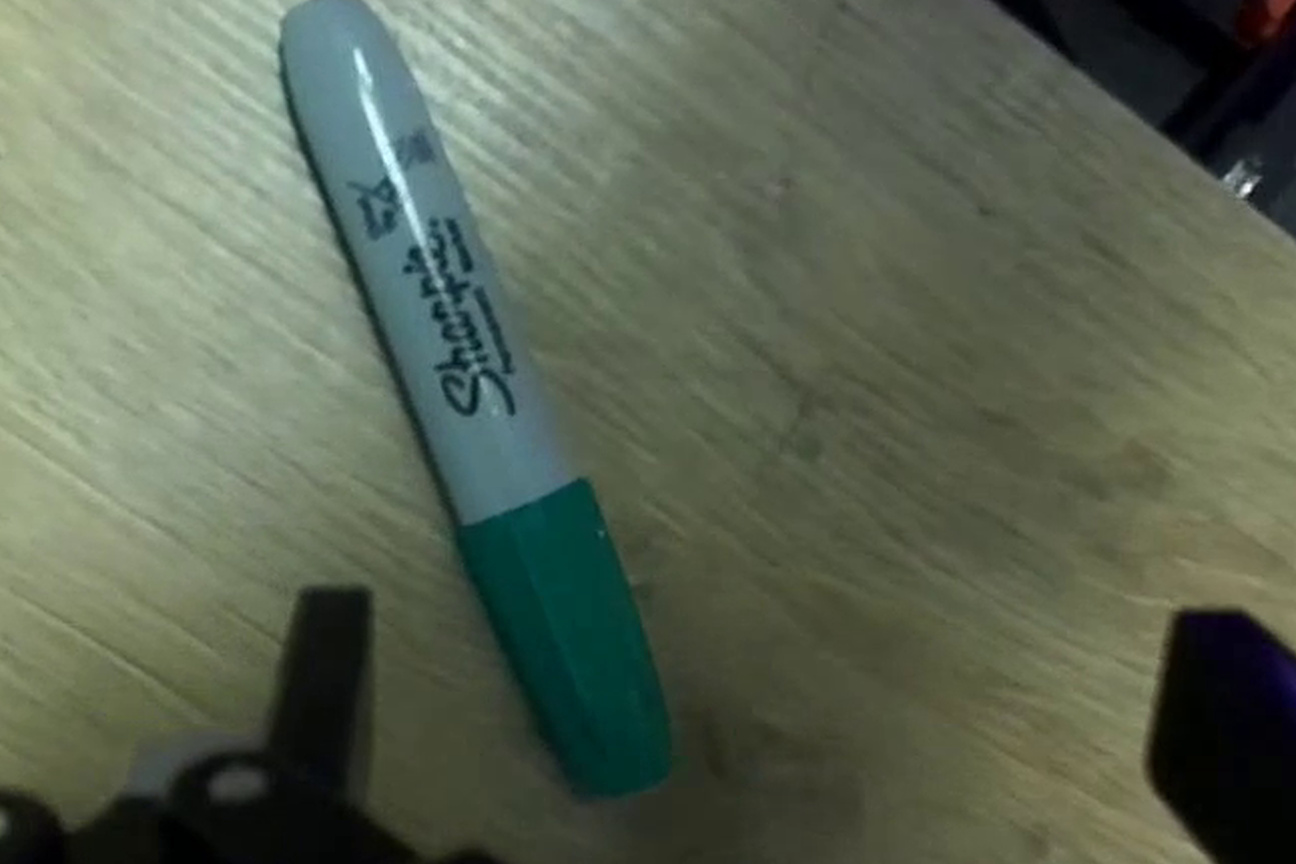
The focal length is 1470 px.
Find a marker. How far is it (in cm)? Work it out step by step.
Pixel: (532, 528)
Opposite edges: (309, 1), (637, 788)
Apparent size = √((637 - 309)² + (788 - 1)²) = 853 px
Real size ≈ 14.1 cm
Depth = focal length · real size / apparent size = 1470 · 14.1 / 853 = 24.3 cm
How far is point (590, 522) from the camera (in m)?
0.243
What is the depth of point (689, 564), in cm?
25.7
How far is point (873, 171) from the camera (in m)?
0.256
